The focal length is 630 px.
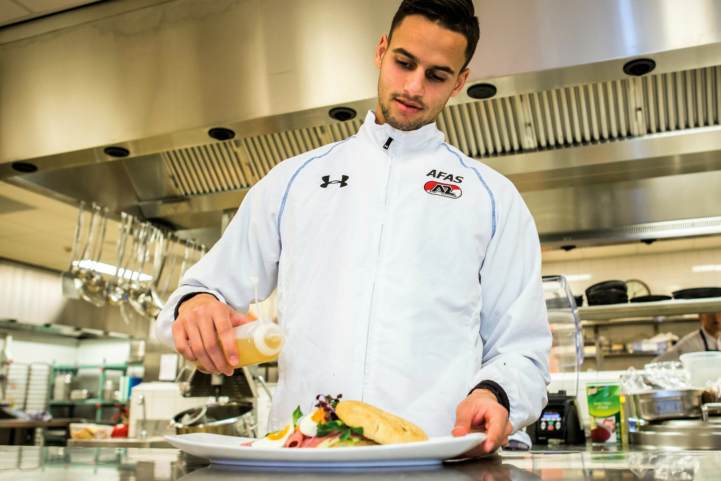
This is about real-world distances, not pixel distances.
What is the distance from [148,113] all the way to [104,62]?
0.35 meters

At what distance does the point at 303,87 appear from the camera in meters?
2.23

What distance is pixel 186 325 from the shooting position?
91cm

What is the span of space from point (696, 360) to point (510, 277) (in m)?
1.55

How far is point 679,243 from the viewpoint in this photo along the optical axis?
6.92m

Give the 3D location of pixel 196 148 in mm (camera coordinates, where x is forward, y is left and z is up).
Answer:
(2793, 721, 405)

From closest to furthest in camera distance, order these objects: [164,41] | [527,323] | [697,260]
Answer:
[527,323], [164,41], [697,260]

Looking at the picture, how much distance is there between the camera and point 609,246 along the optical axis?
705cm

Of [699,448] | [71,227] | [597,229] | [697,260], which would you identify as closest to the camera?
[699,448]

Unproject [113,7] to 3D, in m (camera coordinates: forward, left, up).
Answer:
(2.62, 1.02, 0.96)

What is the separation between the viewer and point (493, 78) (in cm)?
200

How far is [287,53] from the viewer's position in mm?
2292

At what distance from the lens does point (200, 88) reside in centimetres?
239

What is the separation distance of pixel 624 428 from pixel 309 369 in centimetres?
168

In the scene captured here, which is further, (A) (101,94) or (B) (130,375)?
(B) (130,375)

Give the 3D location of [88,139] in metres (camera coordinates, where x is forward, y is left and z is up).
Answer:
(2.52, 1.07, 0.40)

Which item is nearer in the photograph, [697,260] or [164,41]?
[164,41]

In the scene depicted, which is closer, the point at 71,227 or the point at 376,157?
the point at 376,157

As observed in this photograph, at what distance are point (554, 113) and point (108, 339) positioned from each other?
9.56m

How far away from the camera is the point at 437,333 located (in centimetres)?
112

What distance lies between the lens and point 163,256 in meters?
3.23

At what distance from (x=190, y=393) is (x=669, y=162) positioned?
253 centimetres

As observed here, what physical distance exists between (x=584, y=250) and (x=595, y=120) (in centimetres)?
512
